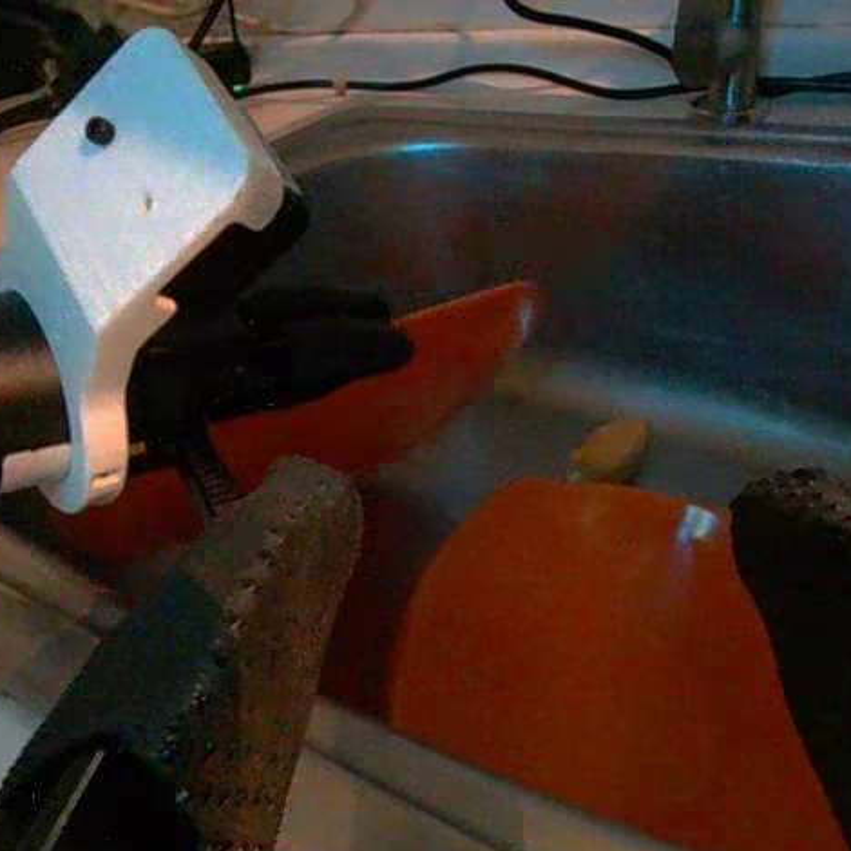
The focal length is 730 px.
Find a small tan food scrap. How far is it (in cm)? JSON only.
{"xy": [609, 446], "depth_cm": 45.7}
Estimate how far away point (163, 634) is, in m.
0.064
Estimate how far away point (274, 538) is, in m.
0.077
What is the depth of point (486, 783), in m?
0.136
